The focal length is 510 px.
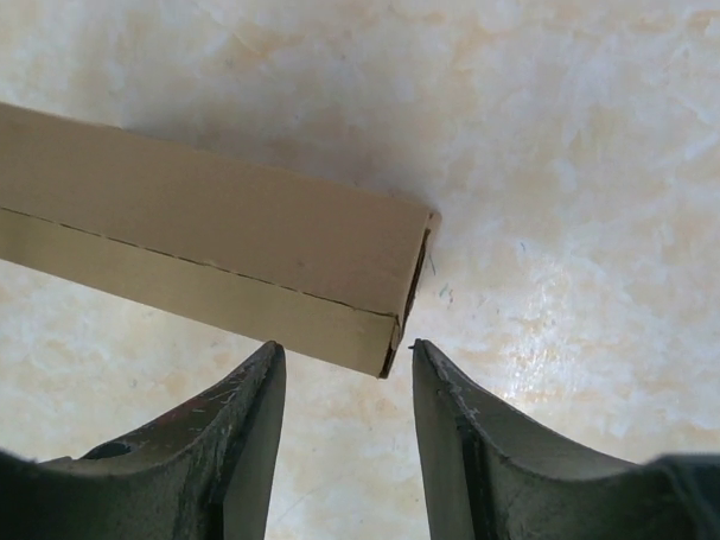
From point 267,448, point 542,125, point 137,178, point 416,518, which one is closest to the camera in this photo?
point 267,448

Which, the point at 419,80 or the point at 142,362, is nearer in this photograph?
the point at 419,80

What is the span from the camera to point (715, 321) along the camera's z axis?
35.3cm

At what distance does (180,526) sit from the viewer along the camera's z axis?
2.39 inches

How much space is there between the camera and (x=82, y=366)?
442 millimetres

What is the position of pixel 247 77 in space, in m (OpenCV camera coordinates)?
(-0.084, -0.144, 0.386)

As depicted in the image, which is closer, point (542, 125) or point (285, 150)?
point (542, 125)

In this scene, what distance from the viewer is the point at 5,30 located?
414 millimetres

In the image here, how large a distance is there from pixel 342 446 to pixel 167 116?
11.60 inches

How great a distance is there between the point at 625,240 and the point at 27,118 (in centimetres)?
36.2

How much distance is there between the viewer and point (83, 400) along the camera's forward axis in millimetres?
446

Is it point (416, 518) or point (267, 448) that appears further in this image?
point (416, 518)

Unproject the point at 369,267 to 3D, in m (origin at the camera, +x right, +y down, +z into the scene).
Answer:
(0.004, -0.001, 0.194)

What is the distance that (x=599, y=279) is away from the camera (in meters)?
0.362

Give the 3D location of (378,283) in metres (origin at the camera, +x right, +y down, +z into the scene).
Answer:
(0.007, 0.005, 0.189)

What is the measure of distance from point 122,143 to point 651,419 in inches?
15.15

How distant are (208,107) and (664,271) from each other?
1.162 feet

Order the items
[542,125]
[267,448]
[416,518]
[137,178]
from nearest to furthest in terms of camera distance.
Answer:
[267,448] < [137,178] < [542,125] < [416,518]

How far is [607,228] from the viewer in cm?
35.7

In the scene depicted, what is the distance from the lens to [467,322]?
0.381 m

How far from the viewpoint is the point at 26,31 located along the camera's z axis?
41.1 centimetres

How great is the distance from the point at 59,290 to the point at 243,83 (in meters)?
0.236

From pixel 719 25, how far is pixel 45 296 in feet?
1.792
